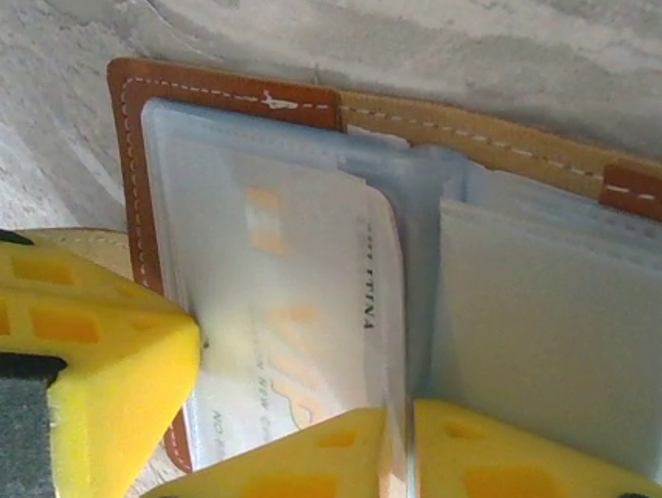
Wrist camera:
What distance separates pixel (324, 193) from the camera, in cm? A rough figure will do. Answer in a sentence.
Measured from the camera, pixel (324, 193) is 9 centimeters away.
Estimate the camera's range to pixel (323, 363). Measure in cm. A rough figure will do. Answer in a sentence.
Along the camera's viewing axis, pixel (323, 363) is 10 centimeters out.
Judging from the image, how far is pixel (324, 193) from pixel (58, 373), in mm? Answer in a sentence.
As the crow flies, pixel (324, 193) to pixel (58, 373) is 45 millimeters.
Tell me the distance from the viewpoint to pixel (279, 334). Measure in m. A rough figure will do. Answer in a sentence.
Relative to the camera, pixel (279, 334) sits at a depth of 0.11 meters.
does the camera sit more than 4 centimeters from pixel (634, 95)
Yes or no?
yes
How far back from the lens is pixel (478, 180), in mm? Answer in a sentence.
From where the picture was taken, pixel (478, 180) is about 78 millimeters away.
